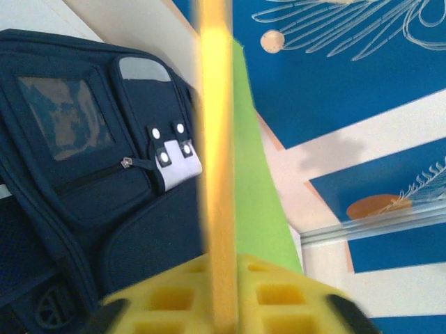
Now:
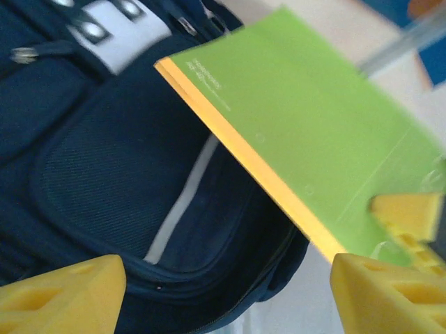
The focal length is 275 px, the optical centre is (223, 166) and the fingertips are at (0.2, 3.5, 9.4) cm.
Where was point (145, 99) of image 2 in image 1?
[178, 215]
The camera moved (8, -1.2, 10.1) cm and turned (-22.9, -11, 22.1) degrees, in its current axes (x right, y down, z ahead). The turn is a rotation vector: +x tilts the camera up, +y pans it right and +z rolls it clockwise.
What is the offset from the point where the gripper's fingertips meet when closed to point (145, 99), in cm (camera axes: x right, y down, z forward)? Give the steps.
Match in image 1: (178, 215)
Lens distortion: small
Corrected for the turn = (178, 215) rotated by (22.9, 11, -22.1) degrees = (231, 109)
Disparity in x = 231 - 145 = 86 px
Pixels from centre = 231 - 223 = 8 px
Depth = (focal length * move right - pixels from centre * move ahead) / disparity = (275 * 8 - 8 * 10.1) / 86 = (2200 - 80.8) / 86 = 2119.2 / 86 = 24.6 cm
Right of the camera = (x - centre x) * depth / focal length = (145 - 223) * 24.6 / 275 = -7.0 cm
Down from the camera = (y - centre y) * depth / focal length = (99 - 166) * 24.6 / 275 = -6.0 cm
From the fingertips = (right, down, depth) - fingertips = (-7.0, -6.0, 24.6) - (0.2, 3.5, 9.4) = (-7.2, -9.5, 15.2) cm
Between the fingers? no
